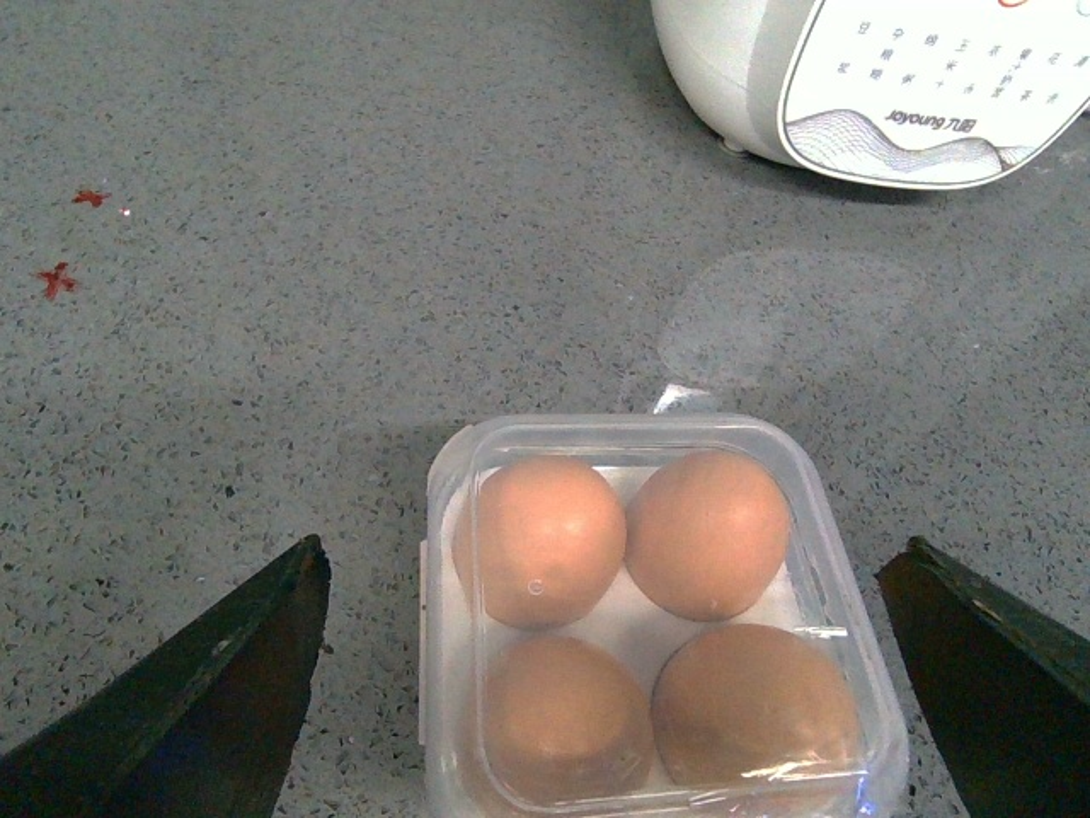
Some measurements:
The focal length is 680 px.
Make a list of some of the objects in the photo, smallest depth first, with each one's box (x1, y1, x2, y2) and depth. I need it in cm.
1. brown egg: [468, 636, 654, 815], 13.1 cm
2. brown egg: [652, 624, 860, 808], 13.9 cm
3. brown egg: [453, 455, 625, 629], 15.2 cm
4. clear plastic container: [421, 414, 908, 818], 15.9 cm
5. brown egg: [625, 452, 790, 620], 16.3 cm
6. white Joyoung appliance: [652, 0, 1090, 189], 29.6 cm

